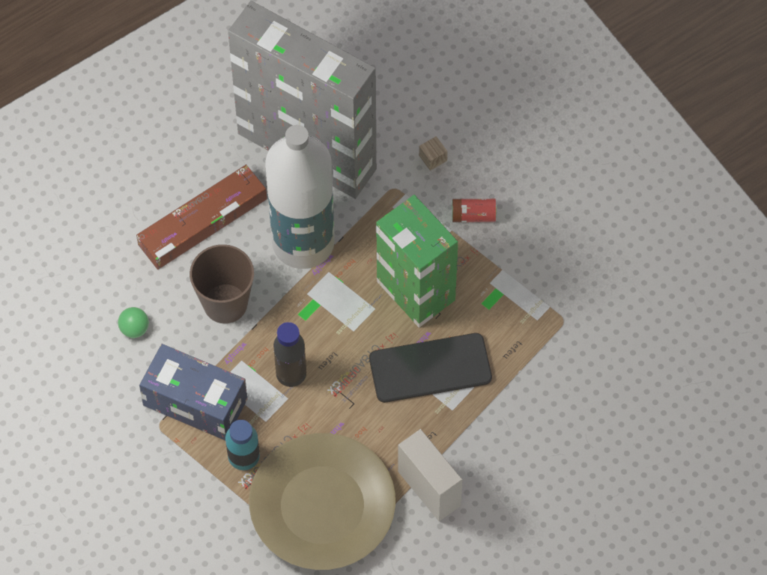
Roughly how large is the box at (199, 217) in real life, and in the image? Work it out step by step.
Real size ≈ 19.2 cm
Edges: (145, 253), (258, 180)
Apparent size = sqrt((258 - 145)^2 + (253 - 180)^2) = 135 px
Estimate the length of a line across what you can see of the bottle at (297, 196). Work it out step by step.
Real size ≈ 8.6 cm
Edges: (268, 198), (332, 195)
Apparent size = sqrt((332 - 268)^2 + (198 - 195)^2) = 64 px
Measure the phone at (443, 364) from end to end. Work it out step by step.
Real size ≈ 16.0 cm
Edges: (373, 377), (487, 357)
Apparent size = sqrt((487 - 373)^2 + (377 - 357)^2) = 116 px
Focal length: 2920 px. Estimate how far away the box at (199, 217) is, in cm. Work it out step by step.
Depth = focal length * real size / apparent size = 2920 * 19.2 / 135 = 415.3 cm
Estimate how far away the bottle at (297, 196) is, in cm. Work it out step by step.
Depth = focal length * real size / apparent size = 2920 * 8.6 / 64 = 392.4 cm
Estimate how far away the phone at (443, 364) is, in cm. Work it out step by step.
Depth = focal length * real size / apparent size = 2920 * 16.0 / 116 = 402.8 cm
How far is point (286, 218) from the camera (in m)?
3.94
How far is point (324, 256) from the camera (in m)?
4.06
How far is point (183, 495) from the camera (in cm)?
392.7
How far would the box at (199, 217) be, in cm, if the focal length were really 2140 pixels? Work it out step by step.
Depth = focal length * real size / apparent size = 2140 * 19.2 / 135 = 304.4 cm
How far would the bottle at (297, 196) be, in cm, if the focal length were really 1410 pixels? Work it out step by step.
Depth = focal length * real size / apparent size = 1410 * 8.6 / 64 = 189.5 cm
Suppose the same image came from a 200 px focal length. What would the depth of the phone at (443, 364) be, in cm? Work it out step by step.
Depth = focal length * real size / apparent size = 200 * 16.0 / 116 = 27.6 cm
